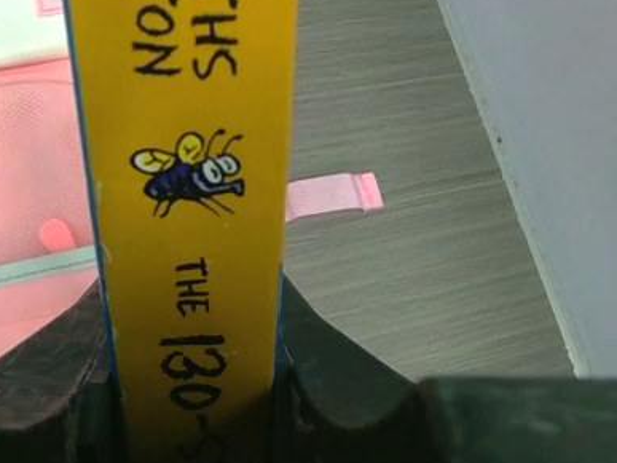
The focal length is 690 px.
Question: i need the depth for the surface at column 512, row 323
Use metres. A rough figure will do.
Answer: Looking through the camera, the surface at column 512, row 323 is about 0.50 metres away.

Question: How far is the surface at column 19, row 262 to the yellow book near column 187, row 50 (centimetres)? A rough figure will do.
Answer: Between the surface at column 19, row 262 and the yellow book near column 187, row 50, the distance is 27 centimetres.

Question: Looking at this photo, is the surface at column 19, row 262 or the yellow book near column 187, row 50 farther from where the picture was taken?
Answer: Between the surface at column 19, row 262 and the yellow book near column 187, row 50, the greater distance from the camera belongs to the surface at column 19, row 262.

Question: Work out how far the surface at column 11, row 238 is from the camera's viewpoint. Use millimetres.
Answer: The distance from the camera to the surface at column 11, row 238 is 299 millimetres.

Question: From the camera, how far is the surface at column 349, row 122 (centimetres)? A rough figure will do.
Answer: From the viewpoint of this photo, the surface at column 349, row 122 is 51 centimetres away.

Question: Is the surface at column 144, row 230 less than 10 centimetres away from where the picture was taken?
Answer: yes

